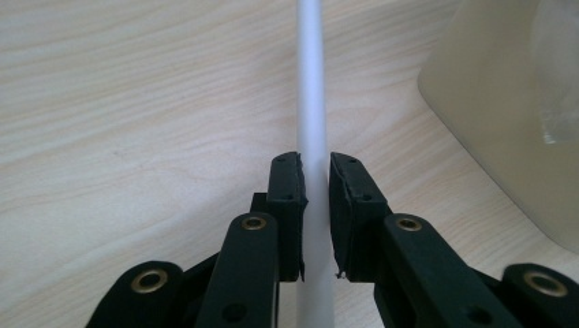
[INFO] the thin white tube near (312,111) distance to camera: 4.9 in
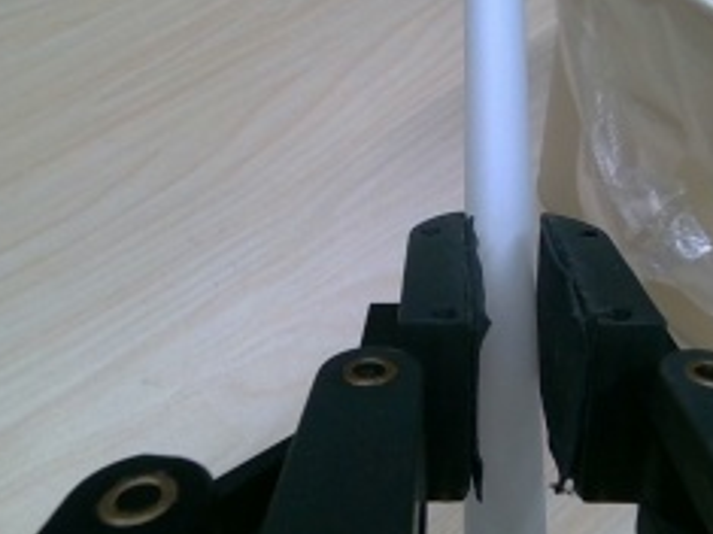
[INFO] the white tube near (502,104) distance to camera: 4.8 in
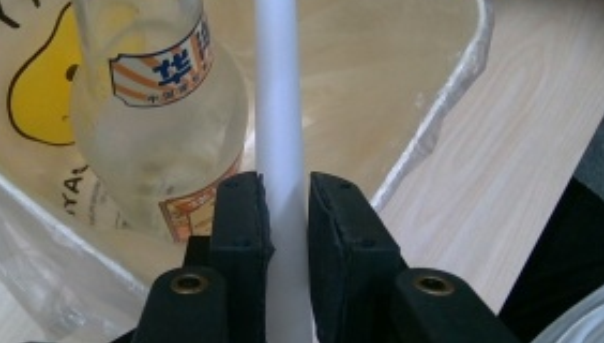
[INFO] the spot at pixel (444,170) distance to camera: 12.3 in
